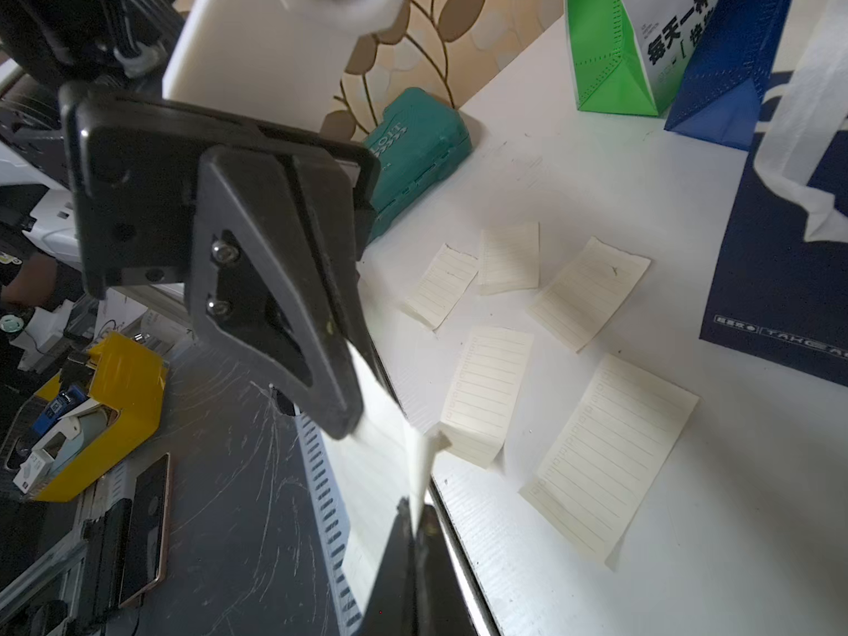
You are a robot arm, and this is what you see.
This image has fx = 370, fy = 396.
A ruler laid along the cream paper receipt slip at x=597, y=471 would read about 138 millimetres.
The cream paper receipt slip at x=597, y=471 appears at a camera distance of 293 millimetres.
